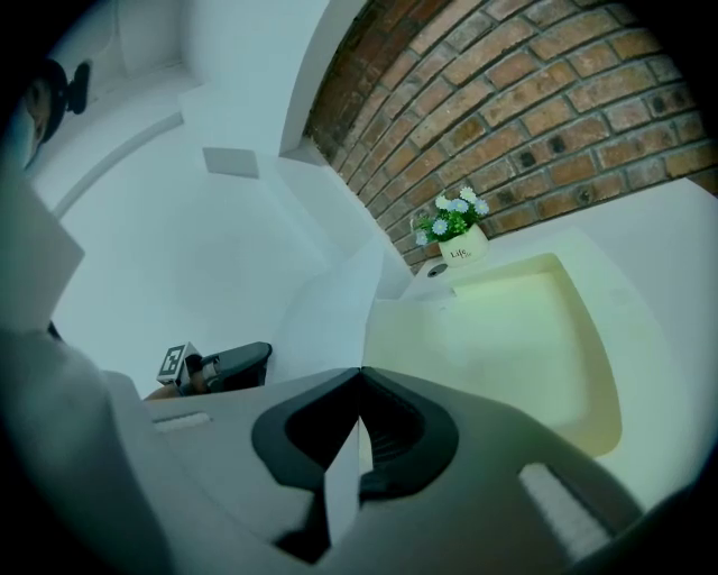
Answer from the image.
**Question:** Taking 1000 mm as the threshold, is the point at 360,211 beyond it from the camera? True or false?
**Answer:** false

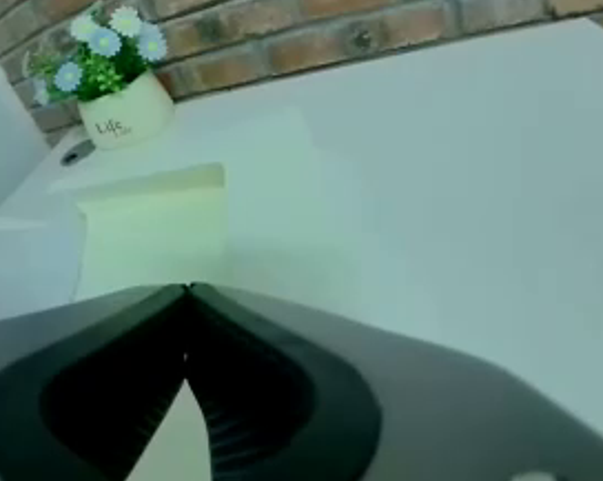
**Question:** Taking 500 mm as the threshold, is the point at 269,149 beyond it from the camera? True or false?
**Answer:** false

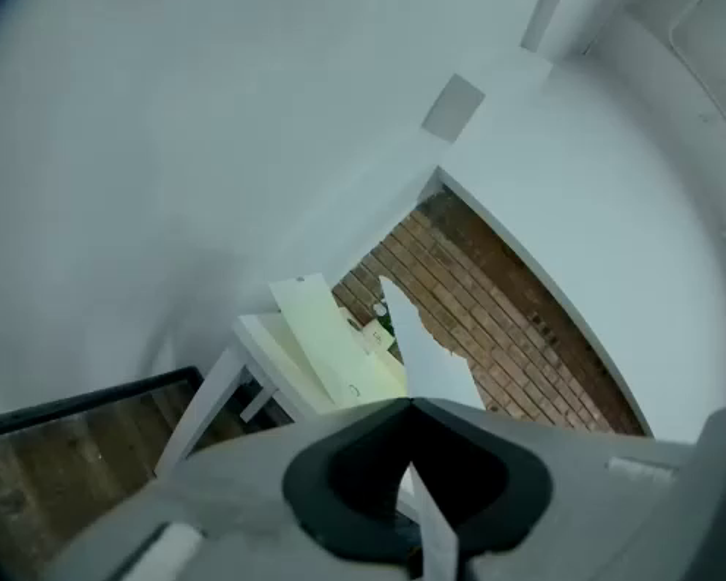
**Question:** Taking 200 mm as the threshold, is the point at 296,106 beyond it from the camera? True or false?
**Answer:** true

